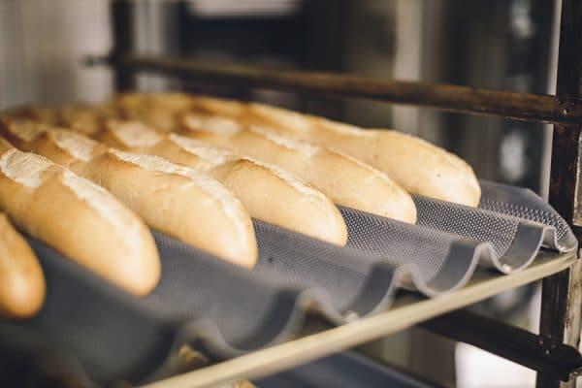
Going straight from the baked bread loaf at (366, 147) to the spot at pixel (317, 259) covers 266 millimetres.
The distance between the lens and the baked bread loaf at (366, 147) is 1162 millimetres.
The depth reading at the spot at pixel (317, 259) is 925 millimetres.
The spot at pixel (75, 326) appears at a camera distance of 840 millimetres.
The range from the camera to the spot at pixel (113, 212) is 925 millimetres.
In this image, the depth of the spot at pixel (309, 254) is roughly 931 millimetres.
